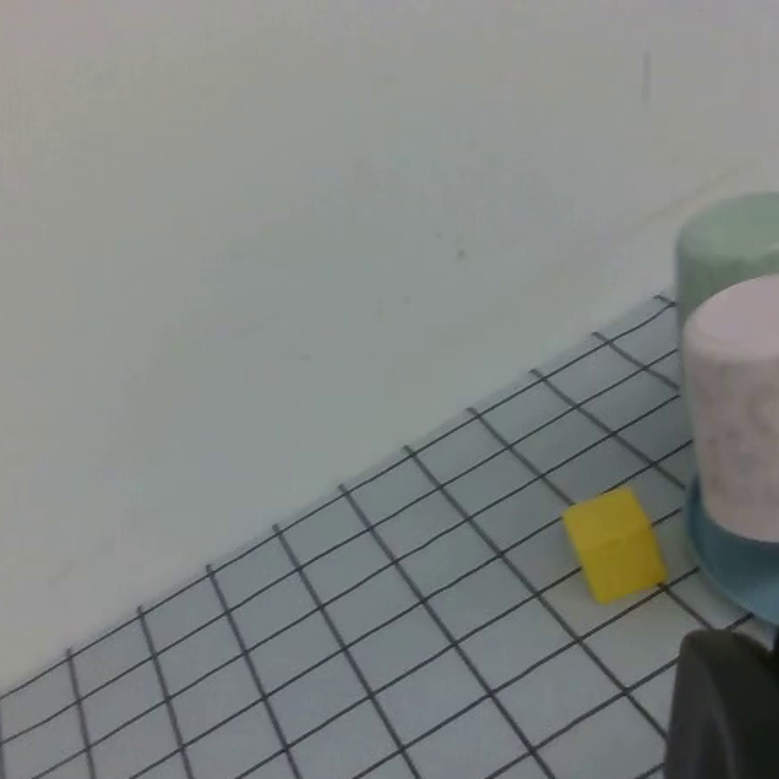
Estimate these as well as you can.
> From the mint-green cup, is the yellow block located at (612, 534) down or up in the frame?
down
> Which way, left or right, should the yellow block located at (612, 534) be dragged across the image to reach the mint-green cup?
right
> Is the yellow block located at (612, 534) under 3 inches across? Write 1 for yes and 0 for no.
1
